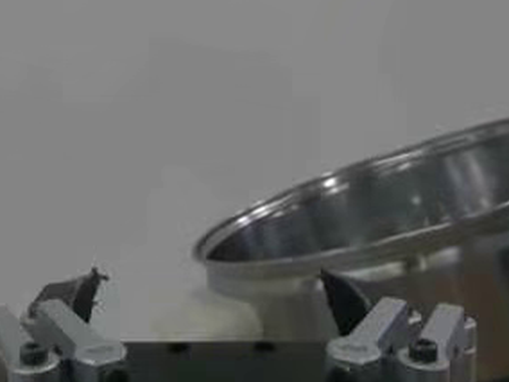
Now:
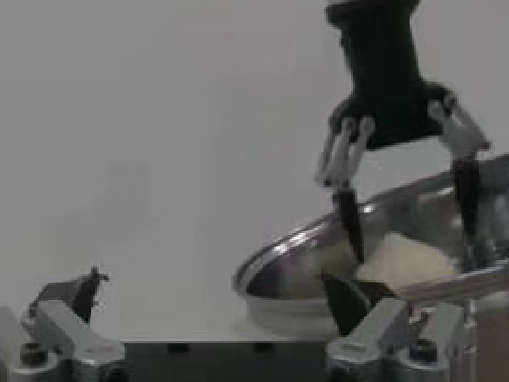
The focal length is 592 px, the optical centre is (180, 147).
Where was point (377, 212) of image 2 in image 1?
[340, 183]
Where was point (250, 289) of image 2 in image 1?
[209, 256]
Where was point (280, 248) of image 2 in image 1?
[243, 220]
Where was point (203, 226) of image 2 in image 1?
[169, 202]
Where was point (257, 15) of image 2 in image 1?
out of view
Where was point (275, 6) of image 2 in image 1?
out of view
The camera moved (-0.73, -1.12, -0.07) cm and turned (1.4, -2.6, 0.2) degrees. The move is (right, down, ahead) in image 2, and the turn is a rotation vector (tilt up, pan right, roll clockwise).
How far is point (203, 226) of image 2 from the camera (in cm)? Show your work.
In image 1: (169, 202)
Lens distortion: small
With the camera's turn undone = (169, 202) rotated by (-1.4, 2.6, -0.2) degrees = (196, 217)
Disparity in y = 217 - 226 = -9 px, too small to triangulate
Estimated depth ≈ 65.7 cm
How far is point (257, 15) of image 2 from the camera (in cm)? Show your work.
In image 1: out of view, so can't triangulate
Estimated depth ≈ 66.9 cm
